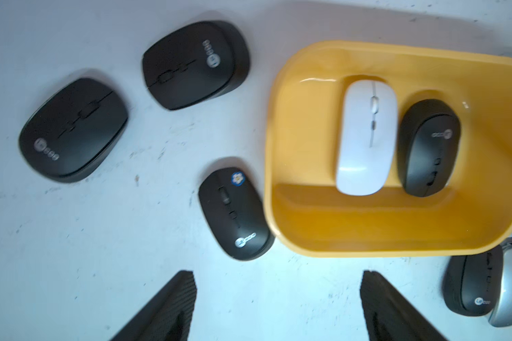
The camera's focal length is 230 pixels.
**You're trying to reach the black mouse at (72,131). Move left or right?
A) left B) right**
A)

**How far in front of the end effector tip, along its axis, is the yellow storage box at (459,221)?
A) 4.9 in B) 3.1 in**
A)

**How far to go forward till I'm level with the white mouse at (369,128)?
A) 3.0 in B) 5.7 in**
B)

**how much do i slide the jaws over and up or down so they're lined up on the white mouse at (369,128)
A) left by 3.5 in, up by 0.4 in B) right by 3.5 in, up by 0.4 in**
B)

**The gripper must shift which way to line up with the yellow storage box at (459,221), left or right?
A) left B) right**
B)

**How far from the camera would you say the black mouse at (72,131) is?
A) 12.4 in B) 7.6 in**
B)

**vertical offset, wrist-cam image, gripper line to the black mouse at (72,131)**
up by 0.7 in

